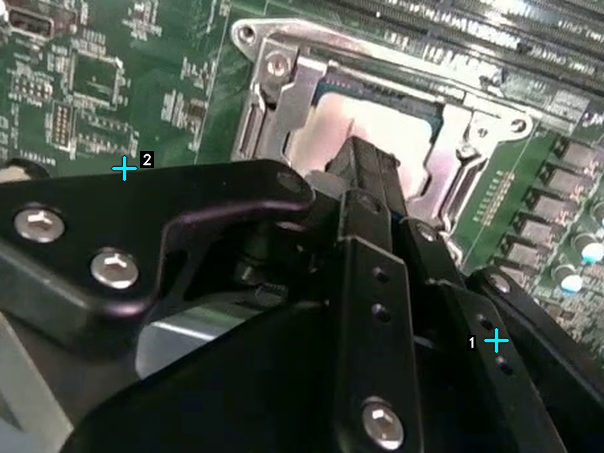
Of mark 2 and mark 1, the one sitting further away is mark 2.
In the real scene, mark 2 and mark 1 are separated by 14.9 centimetres, point to point.
